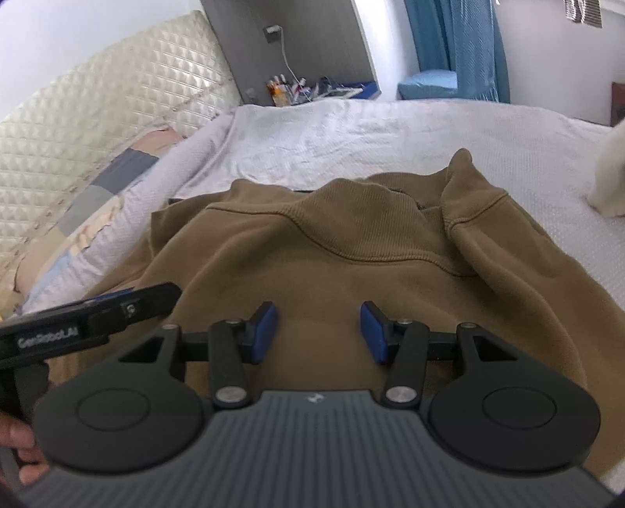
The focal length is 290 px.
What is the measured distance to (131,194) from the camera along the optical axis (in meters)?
0.511

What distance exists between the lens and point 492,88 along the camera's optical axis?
3.388ft

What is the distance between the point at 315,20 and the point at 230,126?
828 mm

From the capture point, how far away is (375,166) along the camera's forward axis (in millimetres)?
426

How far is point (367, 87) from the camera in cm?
110.5

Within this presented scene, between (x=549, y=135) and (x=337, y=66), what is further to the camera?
(x=337, y=66)

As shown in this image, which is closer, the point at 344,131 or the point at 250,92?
the point at 344,131

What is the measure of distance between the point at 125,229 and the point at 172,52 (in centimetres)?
80.9

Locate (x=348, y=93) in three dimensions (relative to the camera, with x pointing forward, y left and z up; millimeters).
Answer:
(1052, -120, 625)

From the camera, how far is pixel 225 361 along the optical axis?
0.070 m

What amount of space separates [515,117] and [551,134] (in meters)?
0.088

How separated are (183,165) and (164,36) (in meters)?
0.692

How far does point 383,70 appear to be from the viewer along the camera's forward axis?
1.193 m

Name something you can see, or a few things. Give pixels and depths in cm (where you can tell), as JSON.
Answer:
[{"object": "cuffed sleeve", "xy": [480, 211]}, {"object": "quilted headboard", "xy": [97, 97], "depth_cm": 65.2}, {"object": "cluttered nightstand", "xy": [304, 89], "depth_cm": 125.5}]

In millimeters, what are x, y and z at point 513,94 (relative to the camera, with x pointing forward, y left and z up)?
(1354, -1246, 988)

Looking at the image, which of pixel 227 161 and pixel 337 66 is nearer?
pixel 227 161

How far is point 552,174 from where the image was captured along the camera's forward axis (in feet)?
0.938

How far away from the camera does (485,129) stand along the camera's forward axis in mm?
409
